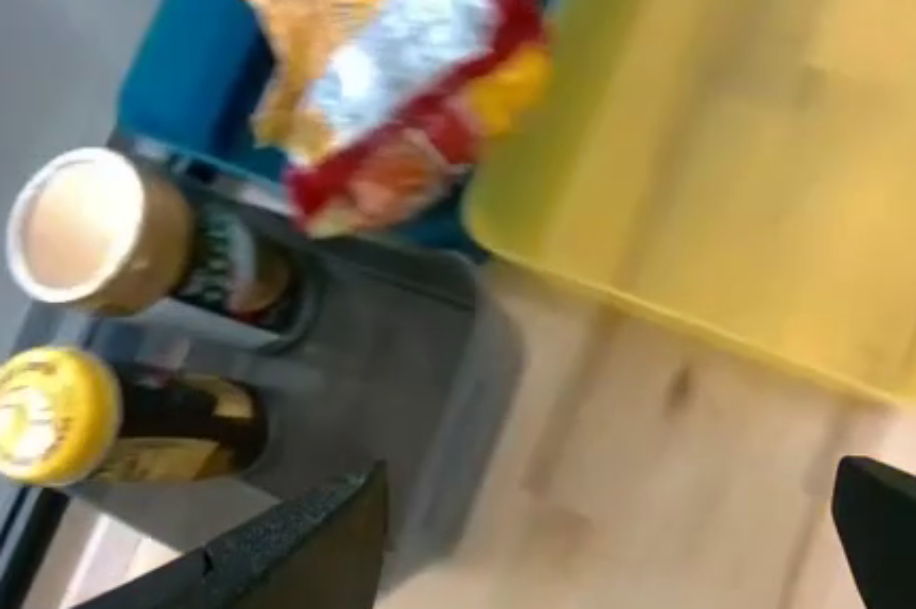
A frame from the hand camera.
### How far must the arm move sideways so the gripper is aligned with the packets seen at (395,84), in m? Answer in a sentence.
To line the gripper up with the packets seen at (395,84), it needs to move 0.061 metres left.

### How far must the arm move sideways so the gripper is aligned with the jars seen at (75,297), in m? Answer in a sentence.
To line the gripper up with the jars seen at (75,297), it needs to move 0.177 metres left.

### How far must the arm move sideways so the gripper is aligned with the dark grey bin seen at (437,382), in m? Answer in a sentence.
To line the gripper up with the dark grey bin seen at (437,382), it needs to move 0.064 metres left.

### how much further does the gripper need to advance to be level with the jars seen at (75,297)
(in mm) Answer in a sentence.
The forward distance from the fingertips along the gripper's pointing direction to the jars seen at (75,297) is 137 millimetres.

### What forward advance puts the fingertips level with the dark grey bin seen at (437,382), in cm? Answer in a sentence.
Projected onto the approach axis, the distance from the fingertips to the dark grey bin seen at (437,382) comes to 20.7 centimetres.

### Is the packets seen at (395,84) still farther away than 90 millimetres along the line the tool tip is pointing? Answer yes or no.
Yes

